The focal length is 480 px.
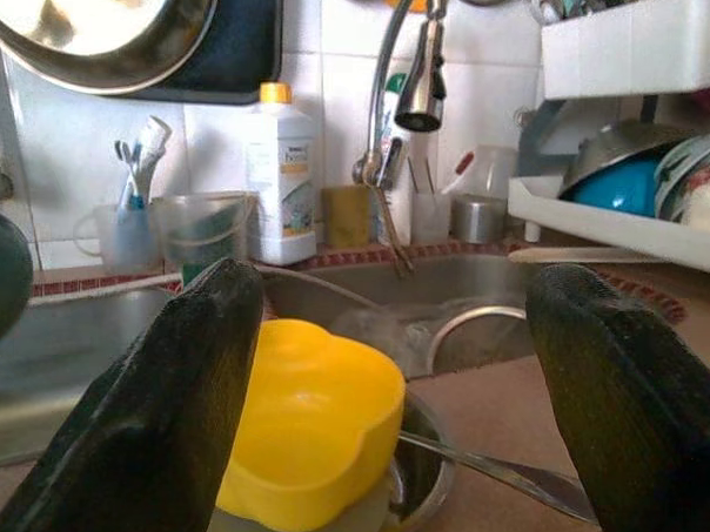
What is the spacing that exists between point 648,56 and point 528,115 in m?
0.256

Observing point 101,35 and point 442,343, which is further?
point 442,343

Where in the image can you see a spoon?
(506, 473)

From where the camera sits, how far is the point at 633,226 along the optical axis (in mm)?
550

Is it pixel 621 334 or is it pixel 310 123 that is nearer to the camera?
pixel 621 334

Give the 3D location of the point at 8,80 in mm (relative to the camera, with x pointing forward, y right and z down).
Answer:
(537, -399, -214)

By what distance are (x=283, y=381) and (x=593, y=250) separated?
1.702ft

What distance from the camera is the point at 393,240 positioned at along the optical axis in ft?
2.303

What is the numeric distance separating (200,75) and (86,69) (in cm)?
12.3

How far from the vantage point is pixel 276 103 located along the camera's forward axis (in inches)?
22.99

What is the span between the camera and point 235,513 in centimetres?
18.6

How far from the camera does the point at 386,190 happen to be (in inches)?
27.13

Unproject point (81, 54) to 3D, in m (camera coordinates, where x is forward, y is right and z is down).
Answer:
(0.501, -0.294, -0.228)

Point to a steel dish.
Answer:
(429, 462)

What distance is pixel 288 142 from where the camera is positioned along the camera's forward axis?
1.900 feet

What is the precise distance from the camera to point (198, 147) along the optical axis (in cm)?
63.3

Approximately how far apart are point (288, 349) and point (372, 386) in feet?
0.197

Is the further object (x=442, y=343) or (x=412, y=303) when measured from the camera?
(x=412, y=303)

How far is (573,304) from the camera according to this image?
0.082m
